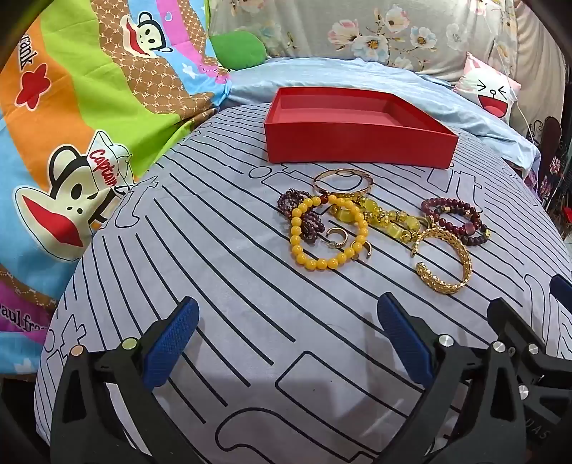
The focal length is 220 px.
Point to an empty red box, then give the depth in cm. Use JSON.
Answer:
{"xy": [358, 143], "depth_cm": 21.8}

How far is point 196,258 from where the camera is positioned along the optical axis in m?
0.16

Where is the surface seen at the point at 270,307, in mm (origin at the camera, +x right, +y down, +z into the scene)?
(-10, 47, 131)

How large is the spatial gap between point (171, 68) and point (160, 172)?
13.81 inches

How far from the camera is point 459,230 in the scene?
154 mm

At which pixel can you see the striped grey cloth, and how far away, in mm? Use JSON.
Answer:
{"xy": [215, 286], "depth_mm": 143}

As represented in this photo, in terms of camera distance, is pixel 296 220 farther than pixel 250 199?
No

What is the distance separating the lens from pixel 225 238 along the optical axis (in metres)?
0.17

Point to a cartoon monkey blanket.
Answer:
(72, 125)

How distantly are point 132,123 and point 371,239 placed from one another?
417 mm

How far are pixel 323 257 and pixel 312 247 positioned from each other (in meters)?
0.01

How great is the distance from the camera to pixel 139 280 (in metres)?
0.14

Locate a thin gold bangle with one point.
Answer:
[343, 182]

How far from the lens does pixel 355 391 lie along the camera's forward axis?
91 mm

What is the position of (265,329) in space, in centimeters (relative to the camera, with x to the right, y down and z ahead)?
(-1.2, 5.8, 12.2)

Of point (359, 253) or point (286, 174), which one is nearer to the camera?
point (359, 253)

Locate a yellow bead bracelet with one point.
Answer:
[327, 232]

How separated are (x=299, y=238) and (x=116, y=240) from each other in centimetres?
18.3

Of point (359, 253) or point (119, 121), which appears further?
point (119, 121)

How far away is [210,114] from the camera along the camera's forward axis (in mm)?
454

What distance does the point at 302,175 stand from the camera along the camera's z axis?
8.89 inches

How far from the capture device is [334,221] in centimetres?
17.9

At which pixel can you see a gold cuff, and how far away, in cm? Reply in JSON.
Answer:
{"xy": [447, 261], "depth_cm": 14.3}
